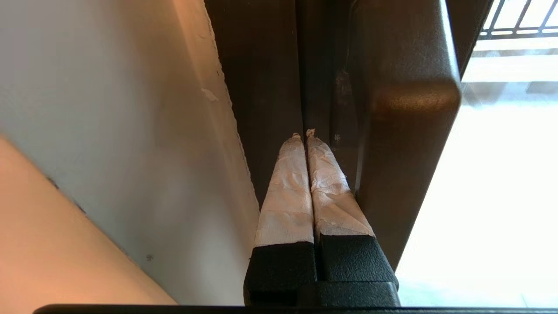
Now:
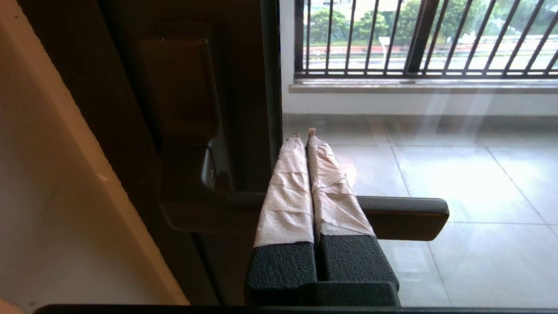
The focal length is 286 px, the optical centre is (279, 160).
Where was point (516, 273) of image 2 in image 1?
out of view
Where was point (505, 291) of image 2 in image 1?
out of view
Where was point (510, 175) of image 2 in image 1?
out of view
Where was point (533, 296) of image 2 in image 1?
out of view
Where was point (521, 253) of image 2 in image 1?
out of view
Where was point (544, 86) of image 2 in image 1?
out of view
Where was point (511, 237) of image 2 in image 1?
out of view
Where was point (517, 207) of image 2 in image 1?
out of view
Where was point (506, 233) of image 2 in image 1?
out of view
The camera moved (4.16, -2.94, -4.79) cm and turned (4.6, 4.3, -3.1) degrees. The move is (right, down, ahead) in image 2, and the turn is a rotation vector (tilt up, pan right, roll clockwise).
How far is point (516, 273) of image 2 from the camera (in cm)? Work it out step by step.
In image 1: out of view, so can't triangulate
Depth ≈ 117.2 cm
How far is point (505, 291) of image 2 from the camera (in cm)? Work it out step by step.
In image 1: out of view, so can't triangulate
Depth ≈ 113.3 cm
